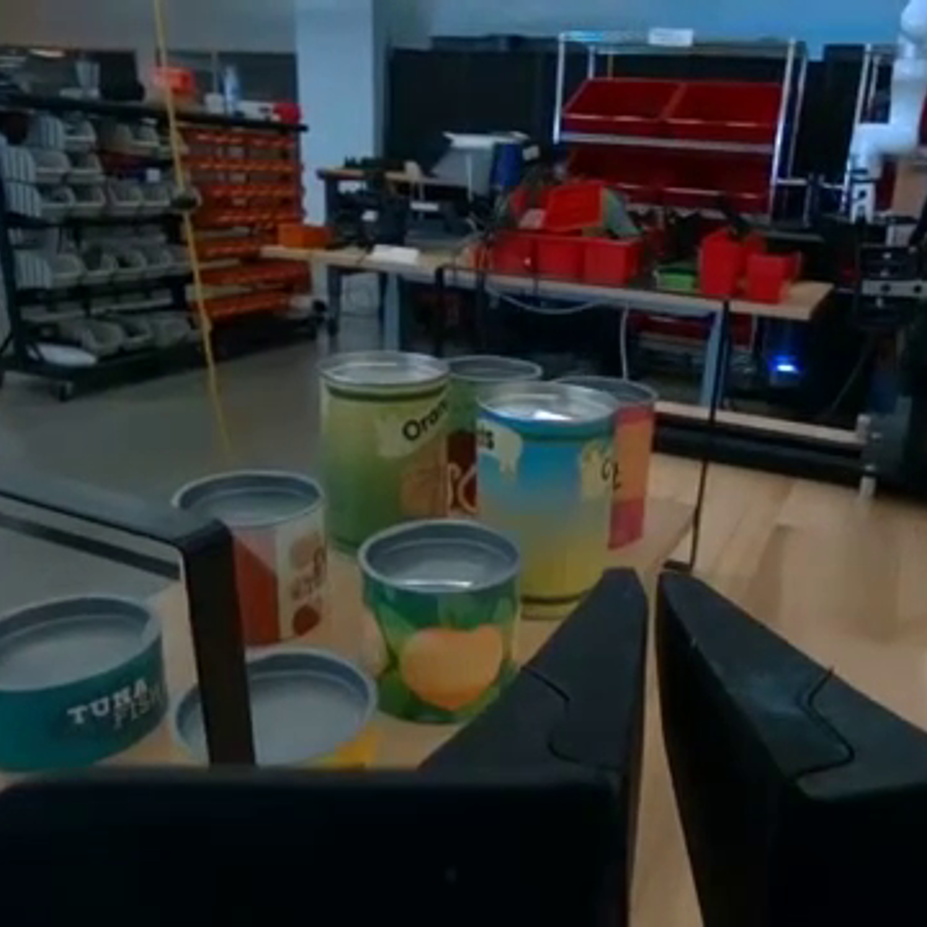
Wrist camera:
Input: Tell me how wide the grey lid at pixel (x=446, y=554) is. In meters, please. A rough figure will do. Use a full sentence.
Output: For the grey lid at pixel (x=446, y=554), the width is 0.03 m.
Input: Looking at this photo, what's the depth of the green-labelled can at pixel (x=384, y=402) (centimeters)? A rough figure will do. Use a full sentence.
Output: The depth of the green-labelled can at pixel (x=384, y=402) is 42 cm.
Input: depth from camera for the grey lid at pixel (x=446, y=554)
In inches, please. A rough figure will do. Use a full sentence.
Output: Looking through the camera, the grey lid at pixel (x=446, y=554) is about 14 in away.
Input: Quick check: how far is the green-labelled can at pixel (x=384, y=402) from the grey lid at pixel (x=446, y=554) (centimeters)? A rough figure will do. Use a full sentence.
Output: distance from the green-labelled can at pixel (x=384, y=402) to the grey lid at pixel (x=446, y=554) is roughly 10 cm
